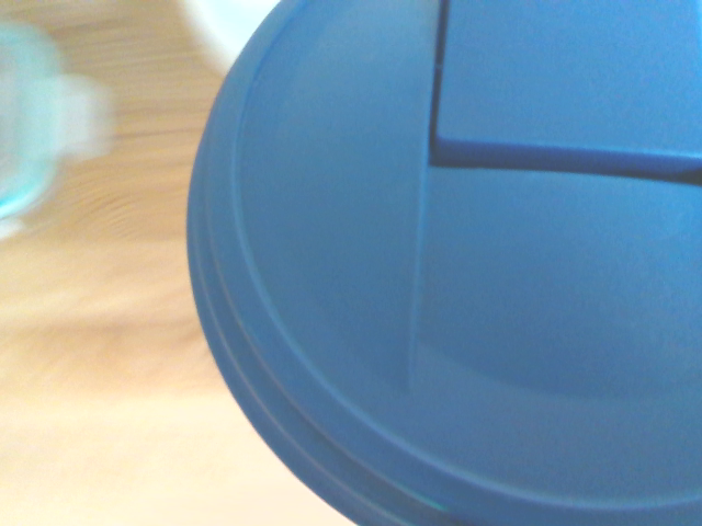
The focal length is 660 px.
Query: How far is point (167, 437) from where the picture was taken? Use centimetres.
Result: 37.4 centimetres
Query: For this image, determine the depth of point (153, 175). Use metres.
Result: 0.408 metres
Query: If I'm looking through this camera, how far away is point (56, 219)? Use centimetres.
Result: 40.4 centimetres
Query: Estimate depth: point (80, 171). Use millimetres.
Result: 410 millimetres
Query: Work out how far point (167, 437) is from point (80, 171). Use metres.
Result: 0.170 metres
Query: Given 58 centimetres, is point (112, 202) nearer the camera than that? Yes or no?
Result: yes
